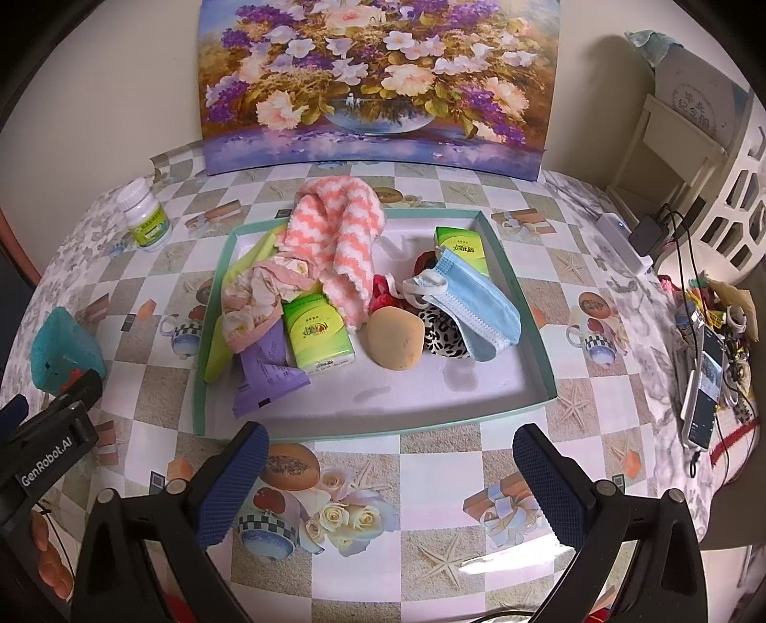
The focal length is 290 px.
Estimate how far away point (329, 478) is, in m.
0.20
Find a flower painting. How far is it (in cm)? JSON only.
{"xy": [411, 109], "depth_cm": 34.8}
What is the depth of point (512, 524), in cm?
18.5
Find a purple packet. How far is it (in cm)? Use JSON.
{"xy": [269, 379], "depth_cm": 19.6}
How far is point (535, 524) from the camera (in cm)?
18.4
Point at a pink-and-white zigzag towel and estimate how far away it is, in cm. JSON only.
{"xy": [328, 238], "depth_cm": 26.0}
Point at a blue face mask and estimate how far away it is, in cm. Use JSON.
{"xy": [488, 321], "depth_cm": 20.4}
